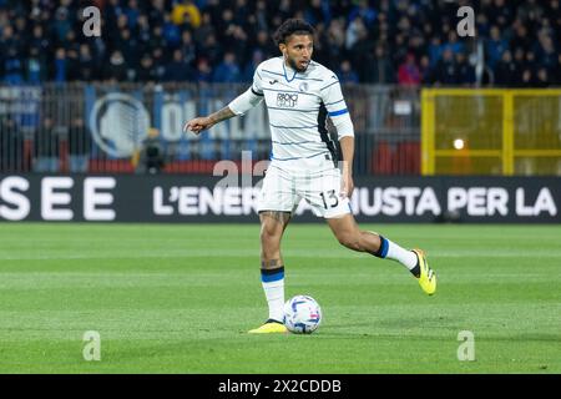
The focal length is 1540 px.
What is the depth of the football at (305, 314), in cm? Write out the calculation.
Opposite edges: (303, 294), (303, 334)
Actual span ≈ 30.5 cm
Span in pixels = 334 − 294 = 40 px
Distance = focal length × actual span / span in pixels = 1540 × 30.5 / 40 = 1174.2 cm
